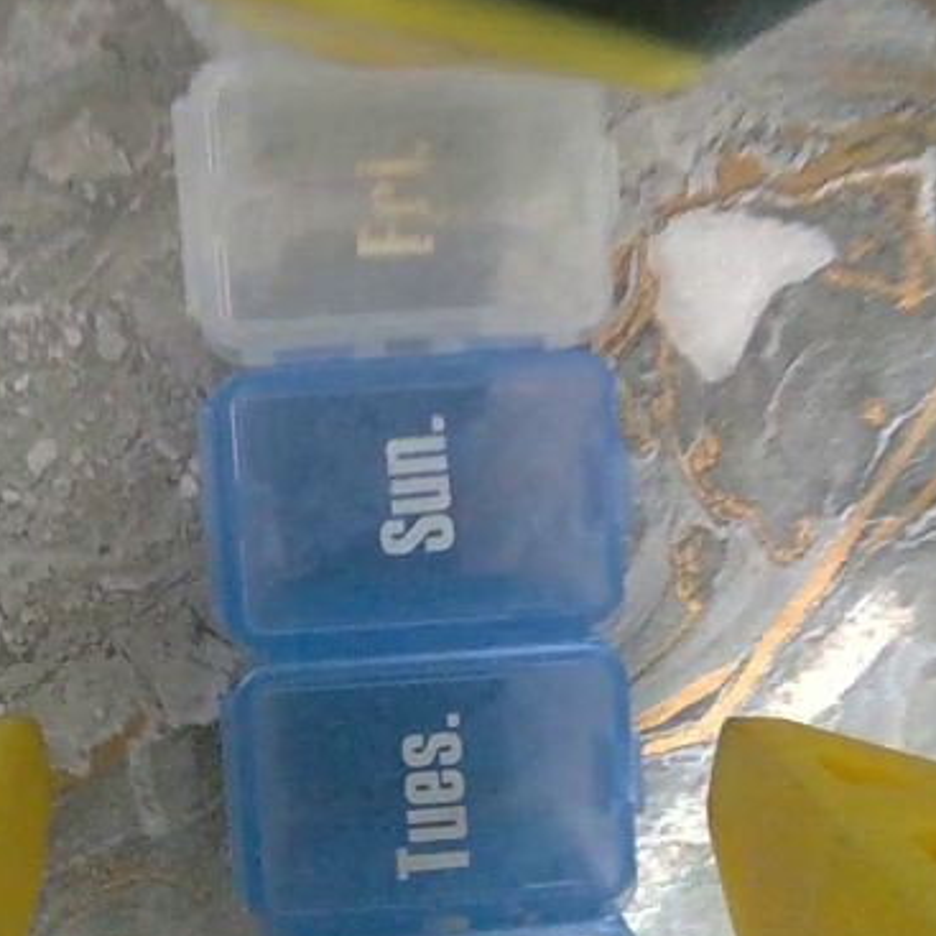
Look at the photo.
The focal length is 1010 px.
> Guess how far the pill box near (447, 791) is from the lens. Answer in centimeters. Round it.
10 cm.
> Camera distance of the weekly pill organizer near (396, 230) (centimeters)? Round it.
11 cm or so.
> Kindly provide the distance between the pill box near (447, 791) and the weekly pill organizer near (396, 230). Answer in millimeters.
Somewhere around 57 mm.
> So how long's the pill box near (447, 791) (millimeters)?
Around 40 mm long.
